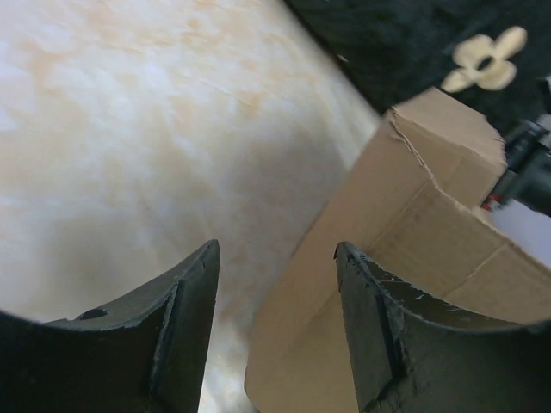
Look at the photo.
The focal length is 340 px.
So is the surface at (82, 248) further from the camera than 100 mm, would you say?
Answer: yes
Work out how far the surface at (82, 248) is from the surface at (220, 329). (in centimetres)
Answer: 11.6 cm
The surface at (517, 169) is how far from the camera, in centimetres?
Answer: 35.3 cm
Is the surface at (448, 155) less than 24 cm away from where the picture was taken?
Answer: yes
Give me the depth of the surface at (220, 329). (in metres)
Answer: 0.261 m
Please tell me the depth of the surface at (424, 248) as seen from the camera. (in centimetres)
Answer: 15.2 cm
